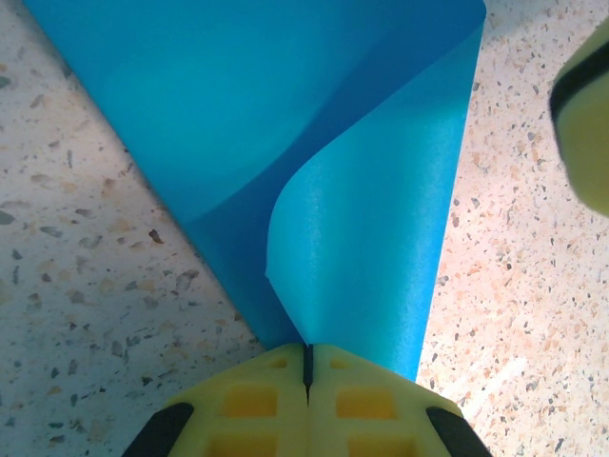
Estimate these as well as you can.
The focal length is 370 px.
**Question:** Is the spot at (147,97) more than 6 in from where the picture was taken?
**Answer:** No

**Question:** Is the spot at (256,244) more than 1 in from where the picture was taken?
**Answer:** Yes

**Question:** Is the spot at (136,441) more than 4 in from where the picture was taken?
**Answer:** No

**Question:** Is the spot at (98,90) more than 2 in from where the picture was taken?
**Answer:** Yes

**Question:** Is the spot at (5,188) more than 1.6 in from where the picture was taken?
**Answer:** Yes

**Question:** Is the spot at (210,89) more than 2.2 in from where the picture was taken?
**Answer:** Yes

